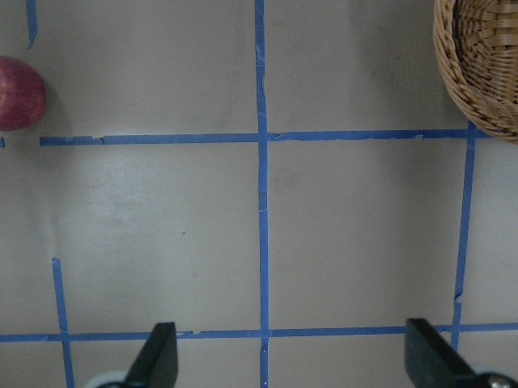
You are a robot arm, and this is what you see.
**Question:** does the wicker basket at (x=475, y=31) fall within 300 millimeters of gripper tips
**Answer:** No

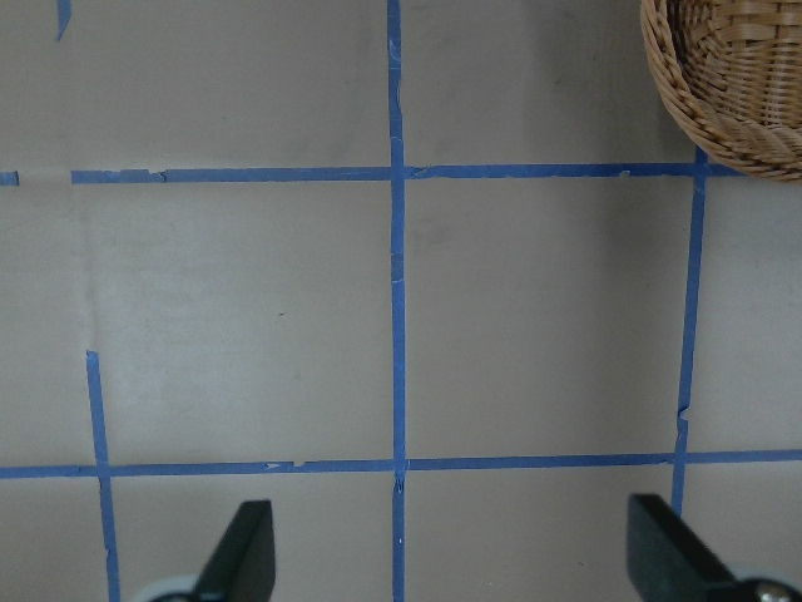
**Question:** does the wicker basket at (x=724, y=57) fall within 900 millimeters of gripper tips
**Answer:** Yes

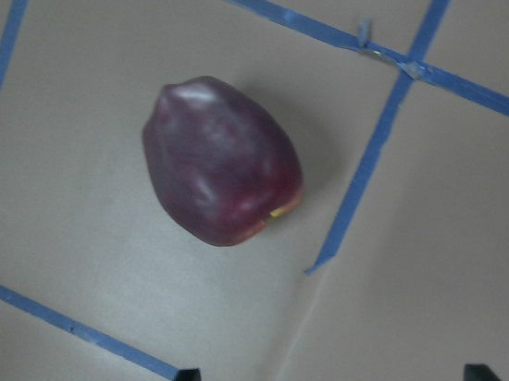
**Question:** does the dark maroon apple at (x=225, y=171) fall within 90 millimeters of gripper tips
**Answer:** No

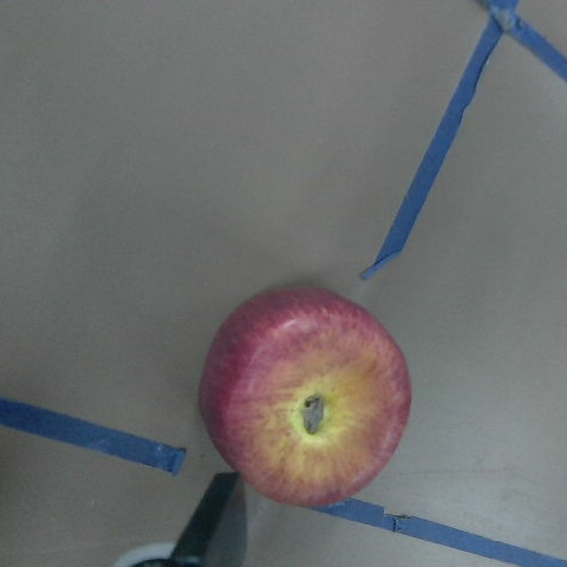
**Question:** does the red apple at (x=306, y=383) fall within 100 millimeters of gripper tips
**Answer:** Yes

